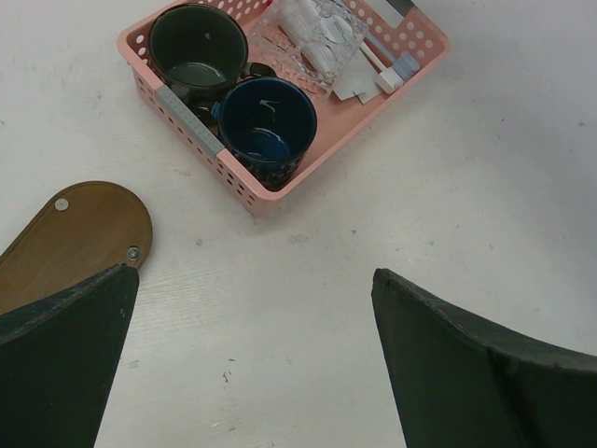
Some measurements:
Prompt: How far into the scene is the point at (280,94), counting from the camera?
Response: ~383 mm

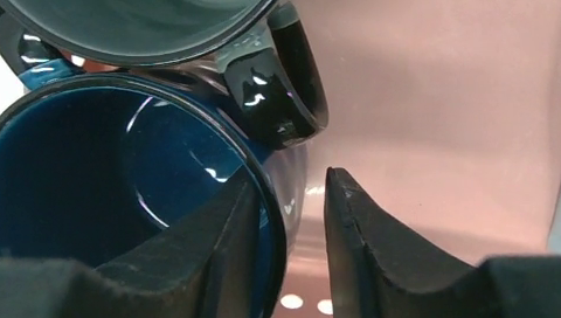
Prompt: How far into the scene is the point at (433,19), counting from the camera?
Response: ~187 mm

